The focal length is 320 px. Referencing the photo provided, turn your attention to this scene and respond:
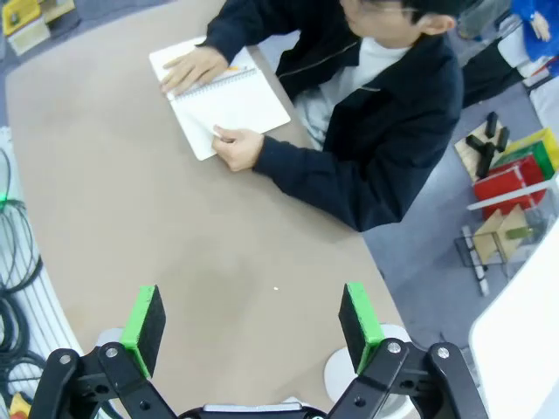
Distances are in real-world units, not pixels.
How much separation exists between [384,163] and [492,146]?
2.036m

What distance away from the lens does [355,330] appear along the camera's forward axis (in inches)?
4.47

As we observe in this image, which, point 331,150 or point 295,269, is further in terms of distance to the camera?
point 331,150

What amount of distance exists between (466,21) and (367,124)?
2.654 meters

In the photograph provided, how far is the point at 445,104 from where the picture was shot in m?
0.494

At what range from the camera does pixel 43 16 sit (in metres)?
1.194

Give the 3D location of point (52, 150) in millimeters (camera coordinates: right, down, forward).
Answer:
(-456, -134, 517)

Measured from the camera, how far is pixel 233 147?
0.553m

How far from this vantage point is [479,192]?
75.40 inches

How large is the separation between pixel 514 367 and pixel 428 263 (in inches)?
40.82

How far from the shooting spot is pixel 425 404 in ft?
0.282

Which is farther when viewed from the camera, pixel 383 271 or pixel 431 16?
pixel 383 271

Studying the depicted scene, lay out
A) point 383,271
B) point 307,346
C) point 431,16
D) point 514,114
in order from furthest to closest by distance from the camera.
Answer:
point 514,114
point 383,271
point 307,346
point 431,16

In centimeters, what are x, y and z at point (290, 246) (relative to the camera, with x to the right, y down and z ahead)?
(2.1, 5.6, 60.8)

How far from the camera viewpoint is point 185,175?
1.904 ft

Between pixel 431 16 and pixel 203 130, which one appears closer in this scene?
pixel 431 16

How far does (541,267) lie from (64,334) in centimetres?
144.5

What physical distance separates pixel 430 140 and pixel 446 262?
1525 mm

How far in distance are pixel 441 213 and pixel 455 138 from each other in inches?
24.77

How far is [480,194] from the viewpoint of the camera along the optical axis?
6.247 ft

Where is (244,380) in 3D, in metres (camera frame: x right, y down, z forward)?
(-0.064, 0.303, 0.538)

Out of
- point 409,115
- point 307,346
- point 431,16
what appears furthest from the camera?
point 307,346

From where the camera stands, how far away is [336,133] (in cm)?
75.7
